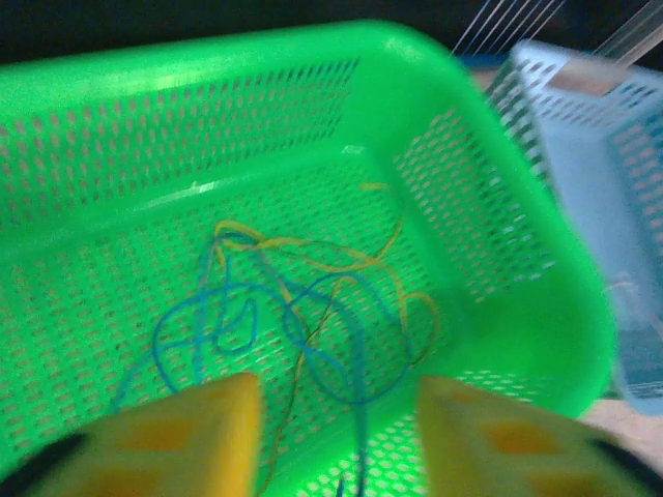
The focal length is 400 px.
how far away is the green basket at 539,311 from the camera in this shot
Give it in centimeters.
Roughly 26 centimeters.

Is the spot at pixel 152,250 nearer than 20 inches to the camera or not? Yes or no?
Yes.

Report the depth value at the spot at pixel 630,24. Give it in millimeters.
Roughly 516 millimeters.

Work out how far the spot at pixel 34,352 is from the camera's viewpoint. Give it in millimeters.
Roughly 220 millimeters.

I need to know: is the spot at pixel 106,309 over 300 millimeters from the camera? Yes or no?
No.

